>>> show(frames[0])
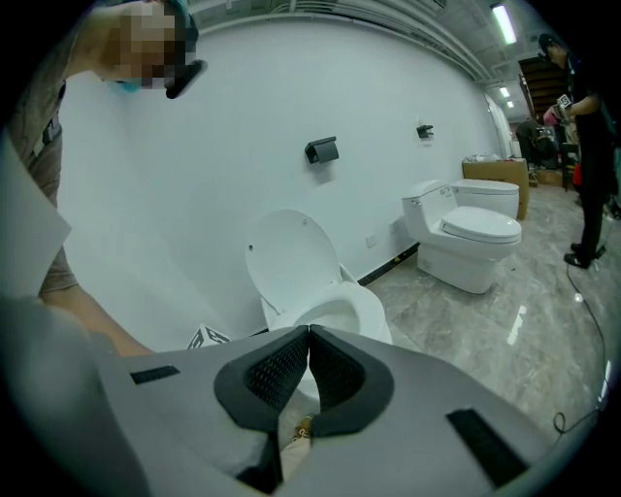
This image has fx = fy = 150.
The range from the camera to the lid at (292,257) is 61 cm.
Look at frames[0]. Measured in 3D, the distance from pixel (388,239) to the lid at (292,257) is 85 cm.
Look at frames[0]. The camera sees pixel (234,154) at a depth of 70 cm.
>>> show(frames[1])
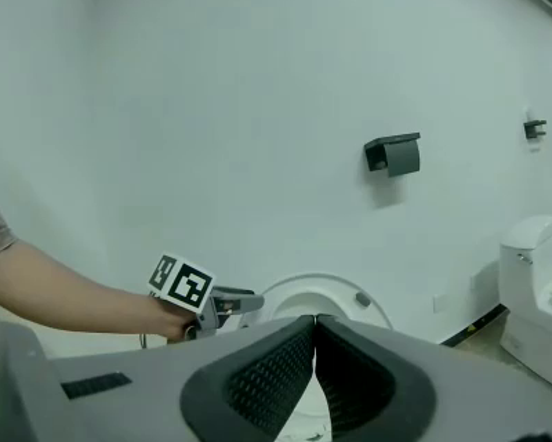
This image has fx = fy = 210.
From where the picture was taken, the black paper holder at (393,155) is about 56 cm away.
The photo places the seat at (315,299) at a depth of 43 cm.
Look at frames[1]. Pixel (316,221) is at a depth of 70 cm.
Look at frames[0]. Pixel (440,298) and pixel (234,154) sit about 152 cm from each other.
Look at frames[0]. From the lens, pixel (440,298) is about 72 cm away.
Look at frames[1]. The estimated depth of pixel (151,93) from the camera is 66 cm.
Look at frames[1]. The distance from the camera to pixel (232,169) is 68 cm.
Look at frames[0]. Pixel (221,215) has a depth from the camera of 77 cm.
